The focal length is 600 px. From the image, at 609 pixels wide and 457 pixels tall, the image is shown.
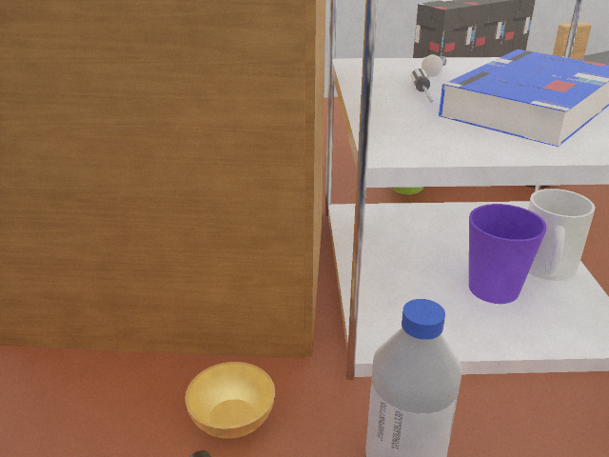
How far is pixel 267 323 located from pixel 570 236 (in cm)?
36.1

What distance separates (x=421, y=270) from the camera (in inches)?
28.78

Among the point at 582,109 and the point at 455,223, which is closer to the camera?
the point at 582,109

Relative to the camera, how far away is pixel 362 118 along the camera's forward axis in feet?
1.504

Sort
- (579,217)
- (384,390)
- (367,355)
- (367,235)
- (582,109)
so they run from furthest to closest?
(367,235) > (579,217) > (367,355) > (582,109) > (384,390)

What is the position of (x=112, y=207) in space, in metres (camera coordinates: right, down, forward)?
(-0.175, -0.019, 0.544)

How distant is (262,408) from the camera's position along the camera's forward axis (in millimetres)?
552

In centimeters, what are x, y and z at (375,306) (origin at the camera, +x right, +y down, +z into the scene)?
(8.0, 8.7, 67.1)

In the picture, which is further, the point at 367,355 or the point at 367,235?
the point at 367,235

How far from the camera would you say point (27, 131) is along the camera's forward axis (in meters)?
0.511

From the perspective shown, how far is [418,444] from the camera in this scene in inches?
17.67

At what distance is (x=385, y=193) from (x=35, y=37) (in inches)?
23.35

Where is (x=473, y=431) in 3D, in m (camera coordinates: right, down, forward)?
(0.153, 0.185, 0.543)

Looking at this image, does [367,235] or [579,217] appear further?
[367,235]

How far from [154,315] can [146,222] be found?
110mm

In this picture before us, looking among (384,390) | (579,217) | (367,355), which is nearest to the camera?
(384,390)

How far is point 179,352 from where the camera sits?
0.630 metres

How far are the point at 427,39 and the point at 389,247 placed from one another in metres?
0.319

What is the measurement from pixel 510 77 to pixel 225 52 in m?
0.290

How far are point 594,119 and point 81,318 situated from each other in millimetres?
549

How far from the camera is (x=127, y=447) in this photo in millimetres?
527

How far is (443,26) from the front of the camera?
83.6 centimetres

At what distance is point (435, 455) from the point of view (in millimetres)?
461
